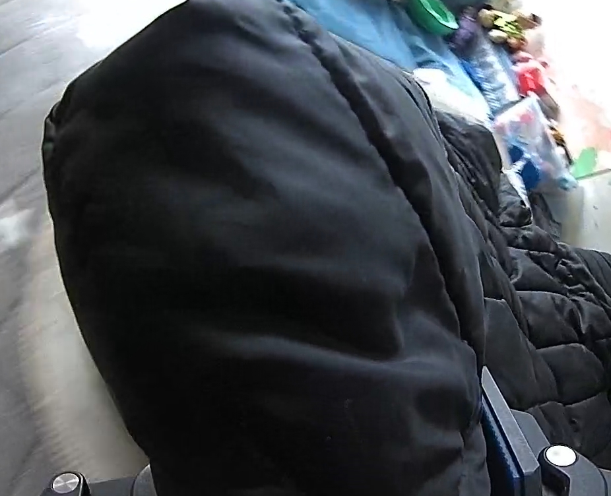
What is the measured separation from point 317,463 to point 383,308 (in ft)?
0.094

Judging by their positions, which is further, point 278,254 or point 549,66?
point 549,66

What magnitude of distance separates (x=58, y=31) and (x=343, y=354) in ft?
1.290

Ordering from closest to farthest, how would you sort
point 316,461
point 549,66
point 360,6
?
point 316,461 → point 360,6 → point 549,66

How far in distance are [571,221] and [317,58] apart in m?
2.506

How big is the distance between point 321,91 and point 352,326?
0.044 meters

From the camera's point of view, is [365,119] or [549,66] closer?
[365,119]

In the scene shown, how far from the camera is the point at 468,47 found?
2375mm

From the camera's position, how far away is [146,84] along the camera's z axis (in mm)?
65

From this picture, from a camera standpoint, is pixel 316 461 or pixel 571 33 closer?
pixel 316 461

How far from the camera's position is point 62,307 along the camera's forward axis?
235mm

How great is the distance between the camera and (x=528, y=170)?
191.8 centimetres

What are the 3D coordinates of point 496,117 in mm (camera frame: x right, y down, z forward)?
(1167, -844, 2248)

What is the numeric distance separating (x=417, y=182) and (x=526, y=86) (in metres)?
2.700

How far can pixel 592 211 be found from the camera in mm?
1905

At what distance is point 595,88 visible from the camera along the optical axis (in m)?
1.816

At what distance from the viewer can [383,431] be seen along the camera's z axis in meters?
0.061

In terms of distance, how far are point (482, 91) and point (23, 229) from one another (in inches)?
106.67

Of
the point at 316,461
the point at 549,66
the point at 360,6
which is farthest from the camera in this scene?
the point at 549,66

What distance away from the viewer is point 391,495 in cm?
5.9

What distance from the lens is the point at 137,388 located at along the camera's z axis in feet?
0.207

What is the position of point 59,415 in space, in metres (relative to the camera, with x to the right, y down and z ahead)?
(-0.161, 0.100, 0.207)

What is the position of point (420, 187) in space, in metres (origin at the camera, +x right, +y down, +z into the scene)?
(0.023, -0.012, 0.080)
